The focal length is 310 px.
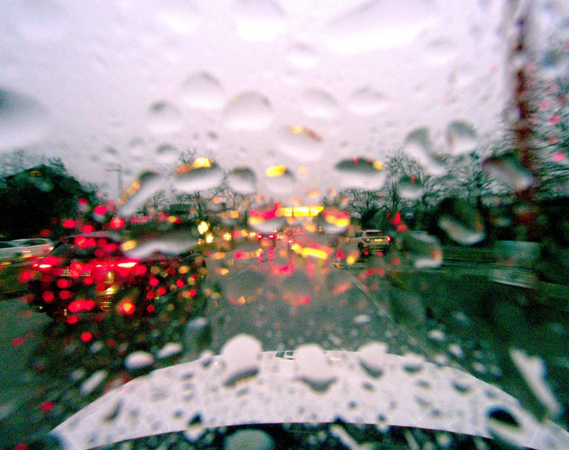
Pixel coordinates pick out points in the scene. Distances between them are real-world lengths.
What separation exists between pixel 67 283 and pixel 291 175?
6906cm

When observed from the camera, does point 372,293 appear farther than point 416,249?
No

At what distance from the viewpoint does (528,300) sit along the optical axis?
568cm

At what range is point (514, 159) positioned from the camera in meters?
5.88

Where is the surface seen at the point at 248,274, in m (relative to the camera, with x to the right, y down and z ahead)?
(-1.24, 1.75, 11.20)

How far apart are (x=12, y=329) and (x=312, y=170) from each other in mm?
69867

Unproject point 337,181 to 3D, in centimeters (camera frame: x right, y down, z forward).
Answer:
(1247, -978, 7180)

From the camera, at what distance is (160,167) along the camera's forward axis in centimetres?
3524

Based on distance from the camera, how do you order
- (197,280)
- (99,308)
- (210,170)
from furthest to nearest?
(210,170)
(197,280)
(99,308)

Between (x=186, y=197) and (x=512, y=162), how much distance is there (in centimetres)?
3634

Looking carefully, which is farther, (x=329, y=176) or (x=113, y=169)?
(x=329, y=176)

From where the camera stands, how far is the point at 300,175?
237 feet

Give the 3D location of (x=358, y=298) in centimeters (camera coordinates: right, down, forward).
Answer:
(169, 165, 705)

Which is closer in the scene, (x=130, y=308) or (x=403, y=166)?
(x=130, y=308)

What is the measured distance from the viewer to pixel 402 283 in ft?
27.7

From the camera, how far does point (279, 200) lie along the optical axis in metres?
73.1

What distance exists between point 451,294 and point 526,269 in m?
1.72

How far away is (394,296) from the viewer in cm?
733

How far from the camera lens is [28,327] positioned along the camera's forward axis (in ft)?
13.8

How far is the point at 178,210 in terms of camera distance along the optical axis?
59240 millimetres

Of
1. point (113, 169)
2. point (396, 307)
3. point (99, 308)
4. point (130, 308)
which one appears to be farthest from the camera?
point (113, 169)

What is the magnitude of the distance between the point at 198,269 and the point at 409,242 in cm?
1642

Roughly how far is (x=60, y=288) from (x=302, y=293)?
2715 inches
